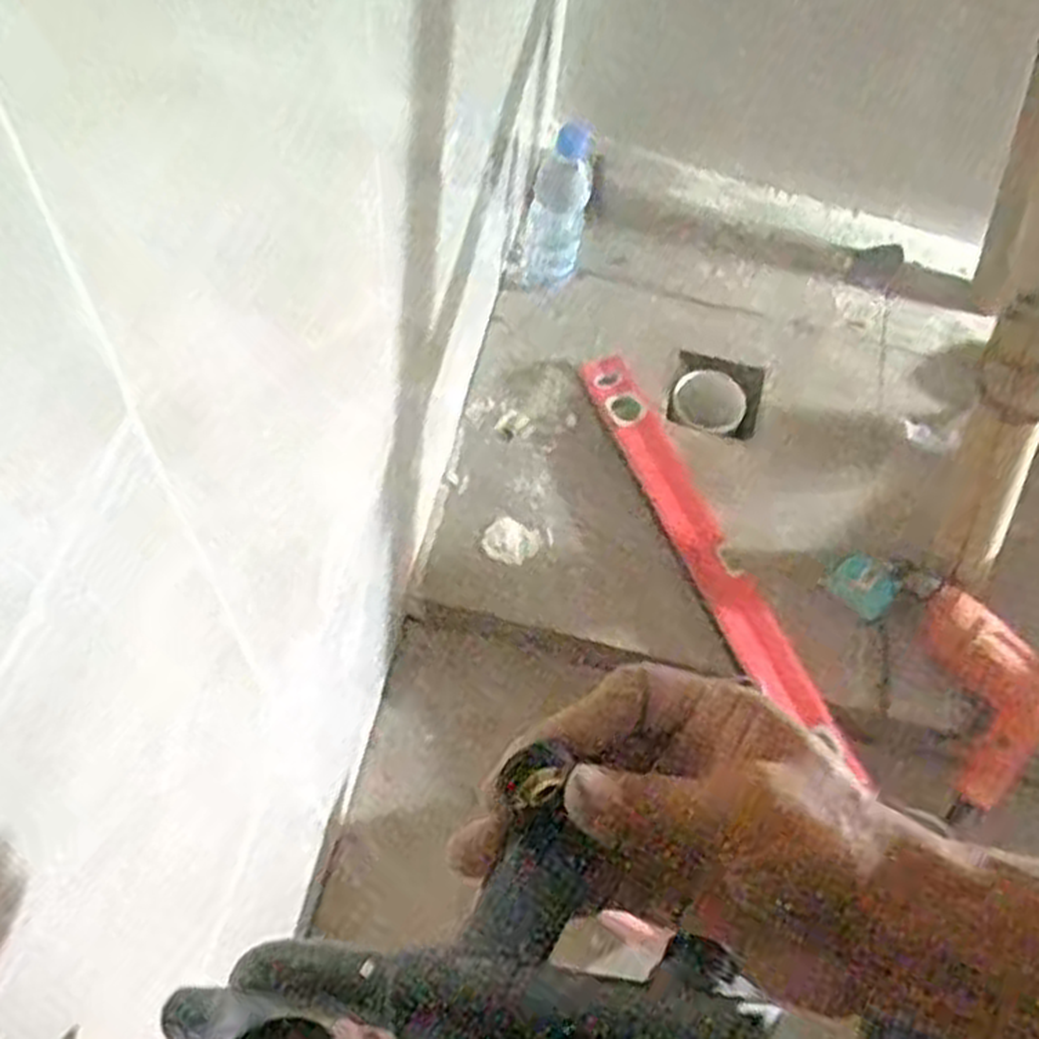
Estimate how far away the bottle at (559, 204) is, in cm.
122.7
